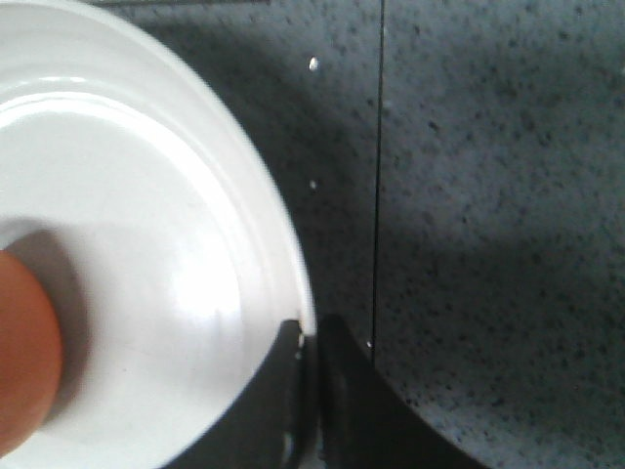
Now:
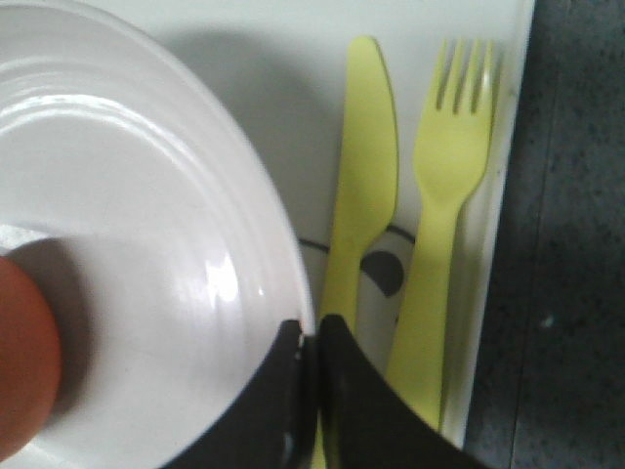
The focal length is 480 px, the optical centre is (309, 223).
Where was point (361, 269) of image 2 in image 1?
out of view
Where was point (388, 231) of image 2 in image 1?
out of view
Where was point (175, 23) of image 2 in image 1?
out of view
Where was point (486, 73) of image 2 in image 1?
out of view
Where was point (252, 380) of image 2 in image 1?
on the gripper
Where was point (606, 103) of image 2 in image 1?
out of view
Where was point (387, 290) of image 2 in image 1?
out of view
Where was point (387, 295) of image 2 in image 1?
out of view
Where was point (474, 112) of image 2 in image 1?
out of view
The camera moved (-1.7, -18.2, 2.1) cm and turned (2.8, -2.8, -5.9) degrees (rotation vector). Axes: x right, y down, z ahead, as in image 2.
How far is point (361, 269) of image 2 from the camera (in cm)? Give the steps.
Same point in image 1: out of view, so can't triangulate
Estimated depth ~ 18.0 cm
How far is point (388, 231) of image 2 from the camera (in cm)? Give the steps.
Same point in image 1: out of view, so can't triangulate
Estimated depth ~ 17.8 cm
